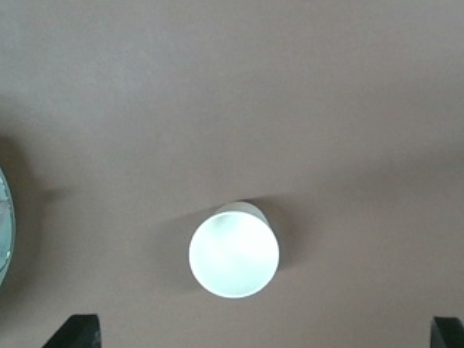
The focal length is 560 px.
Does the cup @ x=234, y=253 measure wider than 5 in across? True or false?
False.
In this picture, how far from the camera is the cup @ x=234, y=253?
Looks like 19.0 in.
